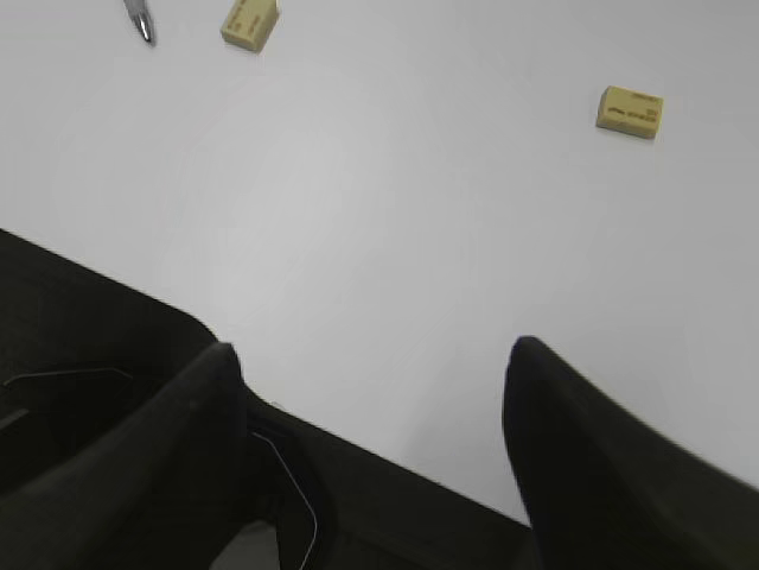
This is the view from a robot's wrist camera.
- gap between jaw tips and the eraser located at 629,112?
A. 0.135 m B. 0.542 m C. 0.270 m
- C
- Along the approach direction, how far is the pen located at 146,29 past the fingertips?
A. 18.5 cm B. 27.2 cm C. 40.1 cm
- B
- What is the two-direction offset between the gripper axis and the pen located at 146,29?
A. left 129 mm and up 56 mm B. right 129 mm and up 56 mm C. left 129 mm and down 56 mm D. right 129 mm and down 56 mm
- A
